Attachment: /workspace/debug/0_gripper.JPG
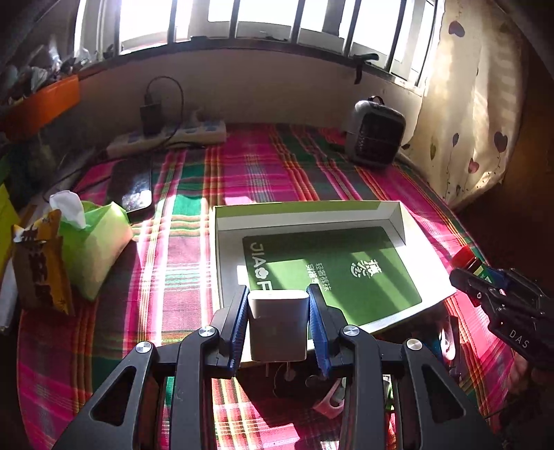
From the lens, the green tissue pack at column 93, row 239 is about 14.2 cm away.
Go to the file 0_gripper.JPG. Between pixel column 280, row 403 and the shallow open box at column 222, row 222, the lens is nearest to pixel column 280, row 403.
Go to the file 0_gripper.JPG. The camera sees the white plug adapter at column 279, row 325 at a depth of 10.4 cm.
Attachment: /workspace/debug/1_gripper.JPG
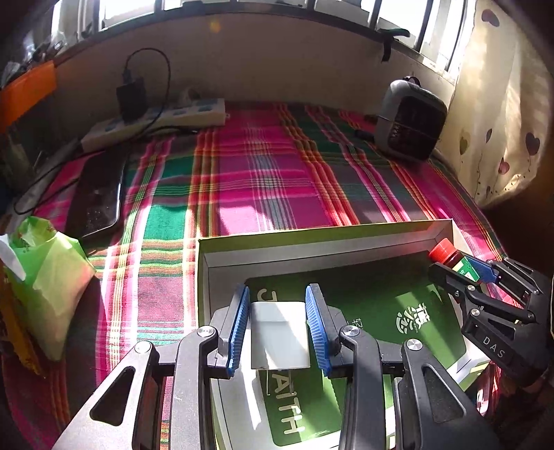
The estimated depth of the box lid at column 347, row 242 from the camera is 15.3 cm.
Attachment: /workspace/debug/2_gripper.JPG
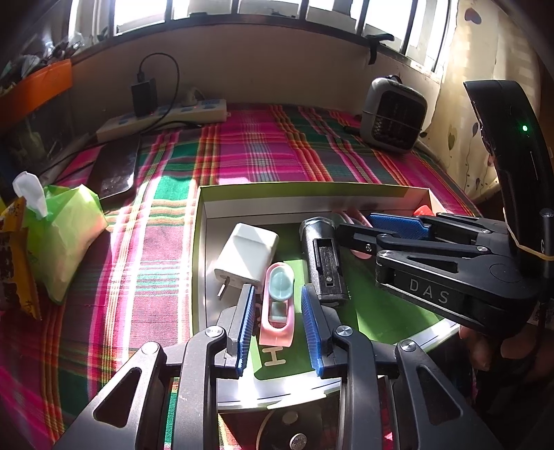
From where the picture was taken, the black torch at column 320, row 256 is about 13.9 cm away.
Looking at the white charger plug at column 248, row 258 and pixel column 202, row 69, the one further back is pixel column 202, row 69.
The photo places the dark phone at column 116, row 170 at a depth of 19.8 cm.
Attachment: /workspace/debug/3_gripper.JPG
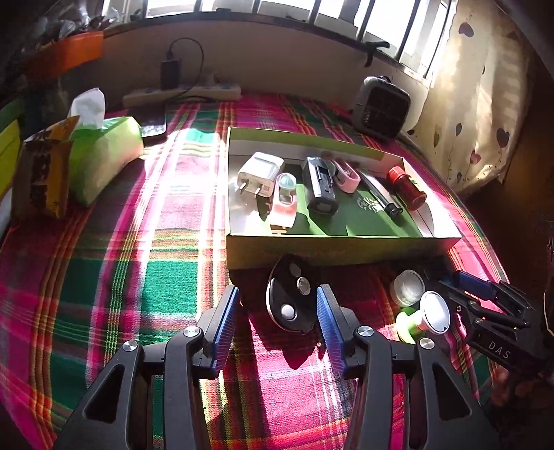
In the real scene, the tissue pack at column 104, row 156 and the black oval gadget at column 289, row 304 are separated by 19.9 cm, point to point.
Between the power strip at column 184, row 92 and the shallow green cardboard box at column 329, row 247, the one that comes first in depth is the shallow green cardboard box.
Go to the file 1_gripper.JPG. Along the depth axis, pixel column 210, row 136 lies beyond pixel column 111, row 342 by 15.5 cm.
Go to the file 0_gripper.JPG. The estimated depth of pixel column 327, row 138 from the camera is 46.6 cm.
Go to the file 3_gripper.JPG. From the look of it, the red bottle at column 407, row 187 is 21.9 cm from the camera.
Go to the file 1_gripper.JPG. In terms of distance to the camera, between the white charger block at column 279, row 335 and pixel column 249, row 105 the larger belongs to pixel column 249, row 105.
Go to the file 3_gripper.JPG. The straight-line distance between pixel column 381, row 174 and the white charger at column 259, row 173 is 18.6 cm.
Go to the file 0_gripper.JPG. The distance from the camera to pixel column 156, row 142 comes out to 32.9 cm.
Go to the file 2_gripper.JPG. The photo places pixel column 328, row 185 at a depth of 17.2 cm.
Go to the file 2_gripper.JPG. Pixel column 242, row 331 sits 8.3 cm from the camera.
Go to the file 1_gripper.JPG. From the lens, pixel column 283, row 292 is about 14.2 cm away.
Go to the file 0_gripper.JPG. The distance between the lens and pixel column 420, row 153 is 51.9 cm.
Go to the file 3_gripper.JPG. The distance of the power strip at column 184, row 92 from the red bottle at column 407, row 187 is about 41.6 cm.
